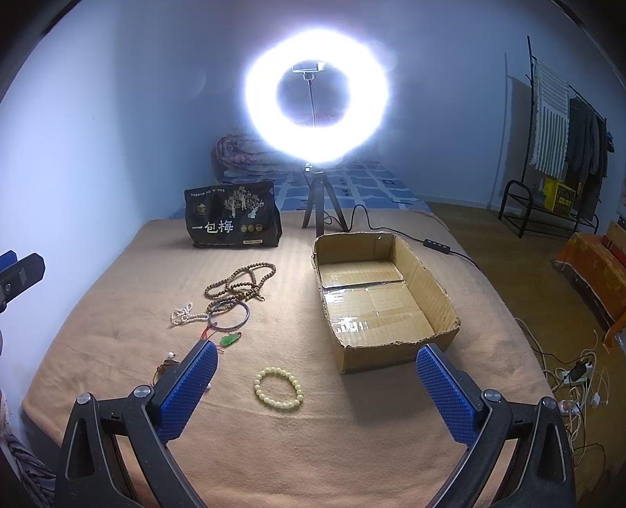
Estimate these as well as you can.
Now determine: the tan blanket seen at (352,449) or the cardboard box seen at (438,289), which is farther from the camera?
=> The cardboard box is the farther one.
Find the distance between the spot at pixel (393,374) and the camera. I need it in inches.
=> Its depth is about 11.3 in.
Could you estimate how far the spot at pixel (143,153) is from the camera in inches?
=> 24.1 in or so.
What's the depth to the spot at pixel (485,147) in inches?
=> Somewhere near 57.7 in.
